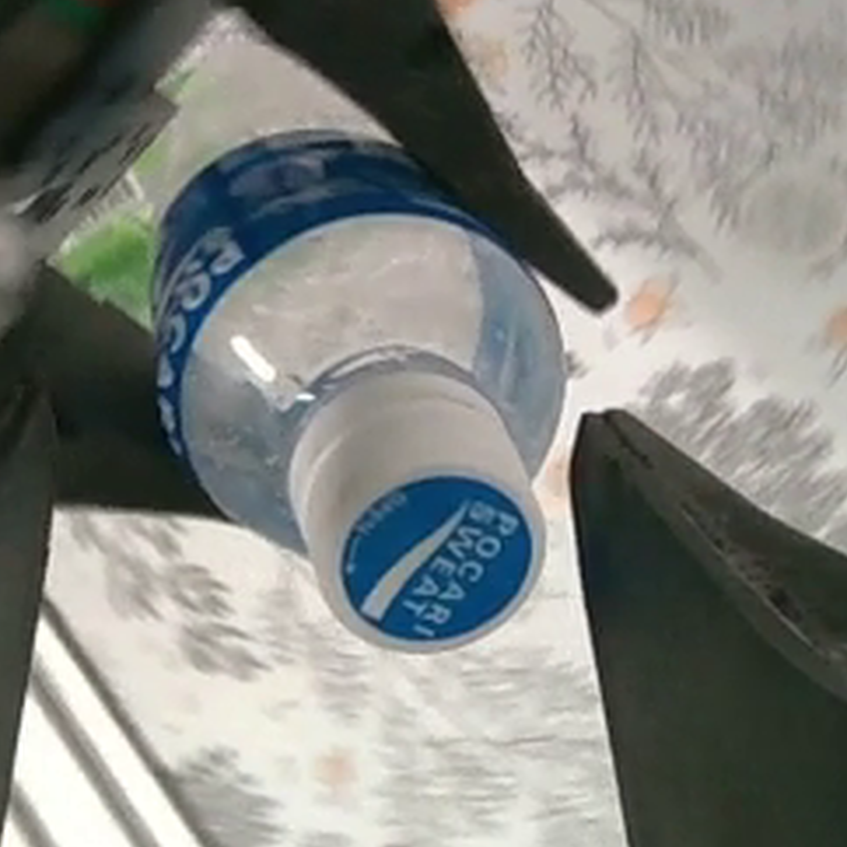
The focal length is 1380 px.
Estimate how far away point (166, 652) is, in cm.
46.3
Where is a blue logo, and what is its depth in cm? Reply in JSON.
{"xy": [435, 565], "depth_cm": 17.0}
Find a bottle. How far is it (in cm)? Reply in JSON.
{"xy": [358, 348], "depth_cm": 19.4}
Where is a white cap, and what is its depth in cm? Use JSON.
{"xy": [411, 484], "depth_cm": 16.5}
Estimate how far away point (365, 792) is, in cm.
42.5
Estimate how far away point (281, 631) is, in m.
0.45
